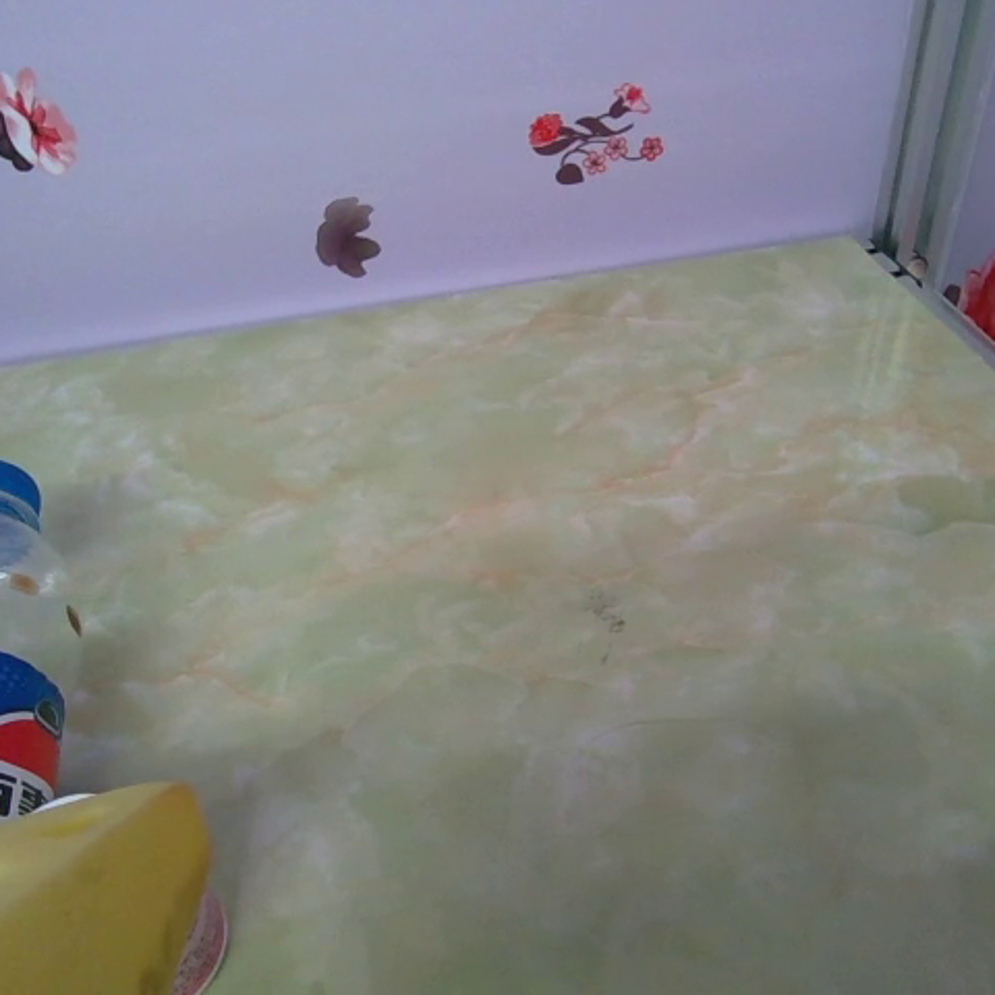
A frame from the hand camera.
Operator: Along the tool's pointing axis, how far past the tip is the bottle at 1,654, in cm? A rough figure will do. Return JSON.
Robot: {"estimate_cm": 9}
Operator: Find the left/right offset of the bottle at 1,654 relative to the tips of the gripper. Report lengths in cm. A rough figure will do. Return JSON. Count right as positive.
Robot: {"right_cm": -14}
